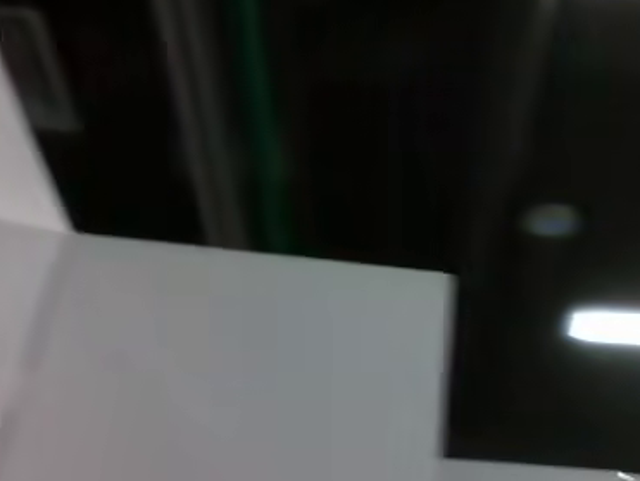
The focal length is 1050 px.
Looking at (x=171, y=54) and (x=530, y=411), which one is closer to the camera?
(x=171, y=54)

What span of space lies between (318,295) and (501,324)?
3.783 meters

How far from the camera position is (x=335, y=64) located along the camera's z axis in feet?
10.160

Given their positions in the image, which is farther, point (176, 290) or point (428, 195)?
point (428, 195)

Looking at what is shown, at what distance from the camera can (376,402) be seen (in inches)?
38.73

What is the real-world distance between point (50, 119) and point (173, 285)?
88.37 inches

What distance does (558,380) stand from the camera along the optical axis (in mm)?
4681

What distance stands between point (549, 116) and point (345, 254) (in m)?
0.977

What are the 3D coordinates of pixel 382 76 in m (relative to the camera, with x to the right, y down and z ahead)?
(0.184, -0.487, 3.109)

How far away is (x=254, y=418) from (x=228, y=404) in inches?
1.10

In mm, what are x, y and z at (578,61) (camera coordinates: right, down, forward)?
(795, -553, 3198)

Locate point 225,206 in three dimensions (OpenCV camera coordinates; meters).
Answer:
(-0.265, -0.097, 2.953)

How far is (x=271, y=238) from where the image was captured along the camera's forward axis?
327.4 centimetres

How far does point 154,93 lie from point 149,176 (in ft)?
1.394

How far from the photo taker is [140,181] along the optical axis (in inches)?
132.83

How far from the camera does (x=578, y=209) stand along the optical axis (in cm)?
398.3

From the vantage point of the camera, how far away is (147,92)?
9.787 ft

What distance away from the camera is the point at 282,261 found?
1.069 metres

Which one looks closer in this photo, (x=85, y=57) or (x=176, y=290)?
(x=176, y=290)

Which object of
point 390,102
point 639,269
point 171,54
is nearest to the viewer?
point 171,54

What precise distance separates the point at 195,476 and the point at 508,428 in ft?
12.626

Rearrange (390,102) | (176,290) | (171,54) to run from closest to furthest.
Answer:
(176,290), (171,54), (390,102)

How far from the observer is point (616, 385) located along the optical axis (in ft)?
15.226
